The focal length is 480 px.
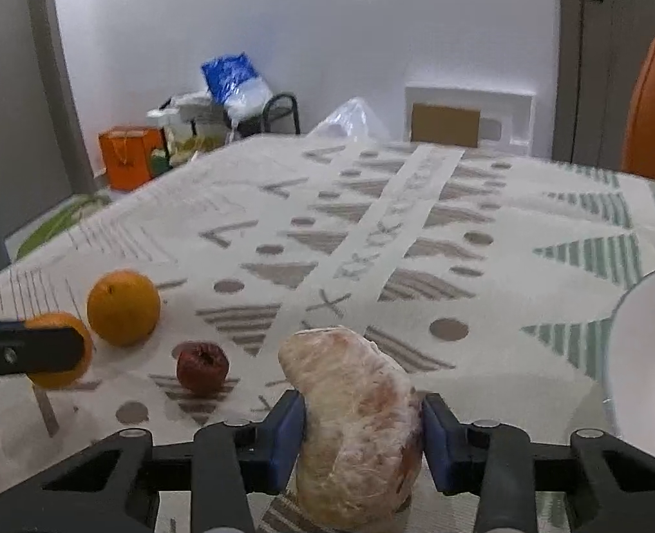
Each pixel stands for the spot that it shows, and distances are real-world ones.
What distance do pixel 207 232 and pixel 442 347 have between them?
20.4 cm

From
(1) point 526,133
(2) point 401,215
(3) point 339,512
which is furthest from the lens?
(1) point 526,133

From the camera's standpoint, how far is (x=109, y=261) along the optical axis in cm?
33.0

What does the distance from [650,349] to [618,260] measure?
0.108 meters

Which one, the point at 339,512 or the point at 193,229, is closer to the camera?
the point at 339,512

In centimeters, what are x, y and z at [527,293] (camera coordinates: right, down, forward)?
(10.7, 1.4, 24.3)

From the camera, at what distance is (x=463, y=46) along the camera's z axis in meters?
1.459

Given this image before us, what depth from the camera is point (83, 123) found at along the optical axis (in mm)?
2433

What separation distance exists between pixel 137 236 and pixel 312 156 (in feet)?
0.623

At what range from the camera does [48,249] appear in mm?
368

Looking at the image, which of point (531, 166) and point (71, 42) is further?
point (71, 42)

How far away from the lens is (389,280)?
262 mm

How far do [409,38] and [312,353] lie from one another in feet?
5.380

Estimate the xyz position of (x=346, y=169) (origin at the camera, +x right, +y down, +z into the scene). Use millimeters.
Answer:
(16, -88, 430)

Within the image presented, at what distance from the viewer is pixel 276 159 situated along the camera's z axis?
1.569ft

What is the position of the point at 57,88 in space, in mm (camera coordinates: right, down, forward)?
(-1505, -987, 2232)

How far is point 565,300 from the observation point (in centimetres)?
23.5

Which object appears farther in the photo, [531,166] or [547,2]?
[547,2]

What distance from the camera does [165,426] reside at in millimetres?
201

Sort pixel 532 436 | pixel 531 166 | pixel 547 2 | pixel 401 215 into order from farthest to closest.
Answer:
pixel 547 2 > pixel 531 166 > pixel 401 215 > pixel 532 436

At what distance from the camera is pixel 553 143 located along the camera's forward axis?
1464 mm

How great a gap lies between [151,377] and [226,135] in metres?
1.903

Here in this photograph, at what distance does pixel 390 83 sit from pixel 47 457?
1689 millimetres
